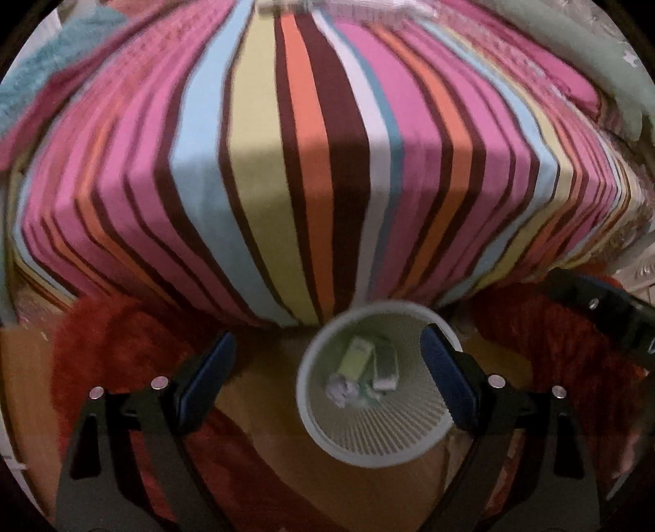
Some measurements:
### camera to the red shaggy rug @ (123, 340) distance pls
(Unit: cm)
Its depth is about 12.2 centimetres.

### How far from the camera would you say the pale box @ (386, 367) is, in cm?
The depth is 44.0 centimetres.

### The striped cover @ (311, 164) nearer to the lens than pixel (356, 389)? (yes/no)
yes

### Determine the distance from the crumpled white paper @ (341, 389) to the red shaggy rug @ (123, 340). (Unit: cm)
Looks like 39.2 centimetres.

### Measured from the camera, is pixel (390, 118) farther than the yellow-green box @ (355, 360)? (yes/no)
no

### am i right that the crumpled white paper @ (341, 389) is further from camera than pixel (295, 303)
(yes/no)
yes

